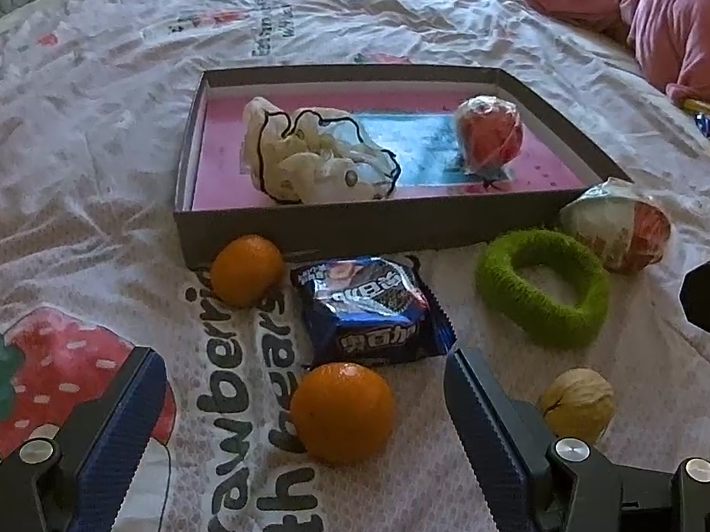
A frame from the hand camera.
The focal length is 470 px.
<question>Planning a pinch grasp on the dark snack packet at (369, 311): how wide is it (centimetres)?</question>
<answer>6.0 cm</answer>
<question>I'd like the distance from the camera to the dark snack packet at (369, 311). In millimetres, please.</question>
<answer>198 mm</answer>
